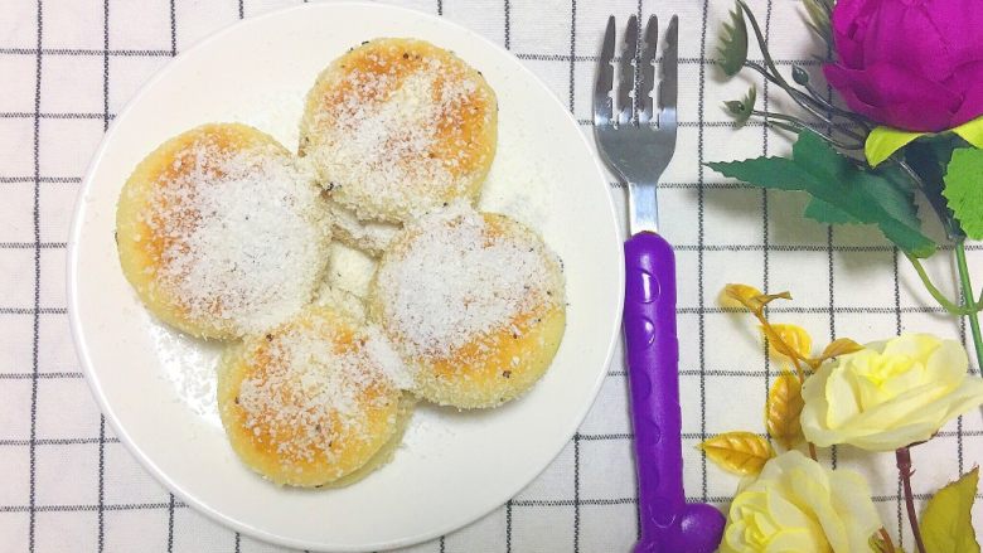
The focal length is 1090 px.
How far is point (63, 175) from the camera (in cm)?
34.1
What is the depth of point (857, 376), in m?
0.320
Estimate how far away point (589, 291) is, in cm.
33.0
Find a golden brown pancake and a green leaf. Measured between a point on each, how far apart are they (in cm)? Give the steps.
Golden brown pancake: at (222, 232), depth ≈ 29.6 cm
Green leaf: at (838, 189), depth ≈ 33.7 cm
Difference across the image ≈ 18.2 cm
Depth difference = 33.7 - 29.6 = 4.1 cm
Straight-line distance = √(difference across the image² + depth difference²) = √(18.2² + 4.1²) = 18.7 cm
